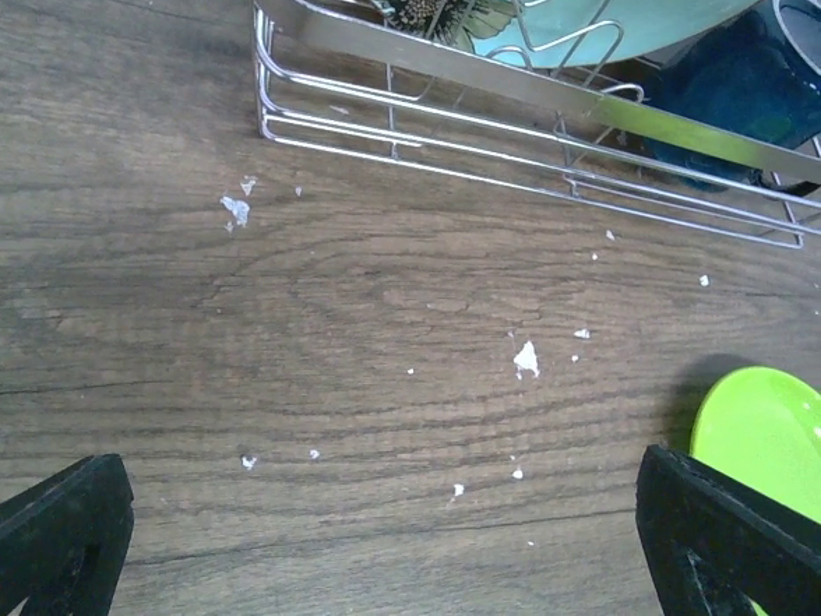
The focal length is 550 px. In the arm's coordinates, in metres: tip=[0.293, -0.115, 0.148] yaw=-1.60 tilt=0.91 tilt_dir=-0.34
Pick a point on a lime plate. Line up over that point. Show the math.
Lime plate: at (757, 428)
Where the gripper would land: (256, 509)
Error right in the image ~ 0.289 m
Error up in the image ~ 0.044 m
Image right, in the arm's axes = (cos(yaw), sin(yaw)) = (cos(-1.60), sin(-1.60)) = (-0.029, -1.000)
Image up, in the arm's axes = (-sin(yaw), cos(yaw)) = (1.000, -0.029)
Move = error right * image right + error up * image up = 0.289 * (-0.029, -1.000) + 0.044 * (1.000, -0.029) = (0.036, -0.290) m
Target = tip + move = (0.293, -0.115) + (0.036, -0.290) = (0.329, -0.405) m
Length of the move = sqrt(0.036**2 + (-0.290)**2) = 0.292 m
Lined up before the move (within 0.02 m)? 0.292 >= 0.02, so no
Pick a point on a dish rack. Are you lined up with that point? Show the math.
Dish rack: at (353, 112)
Where the gripper would land: (256, 509)
Error right in the image ~ 0.036 m
Error up in the image ~ 0.203 m
Image right, in the arm's axes = (cos(yaw), sin(yaw)) = (cos(-1.60), sin(-1.60)) = (-0.029, -1.000)
Image up, in the arm's axes = (-sin(yaw), cos(yaw)) = (1.000, -0.029)
Move = error right * image right + error up * image up = 0.036 * (-0.029, -1.000) + 0.203 * (1.000, -0.029) = (0.202, -0.042) m
Target = tip + move = (0.293, -0.115) + (0.202, -0.042) = (0.495, -0.157) m
Length of the move = sqrt(0.202**2 + (-0.042)**2) = 0.206 m
Lined up (within 0.02 m)? 0.206 >= 0.02, so no
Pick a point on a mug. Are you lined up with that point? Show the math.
Mug: at (747, 78)
Where the gripper would land: (256, 509)
Error right in the image ~ 0.224 m
Error up in the image ~ 0.208 m
Image right, in the arm's axes = (cos(yaw), sin(yaw)) = (cos(-1.60), sin(-1.60)) = (-0.029, -1.000)
Image up, in the arm's axes = (-sin(yaw), cos(yaw)) = (1.000, -0.029)
Move = error right * image right + error up * image up = 0.224 * (-0.029, -1.000) + 0.208 * (1.000, -0.029) = (0.202, -0.230) m
Target = tip + move = (0.293, -0.115) + (0.202, -0.230) = (0.495, -0.345) m
Length of the move = sqrt(0.202**2 + (-0.230)**2) = 0.306 m
Lined up (within 0.02 m)? 0.306 >= 0.02, so no
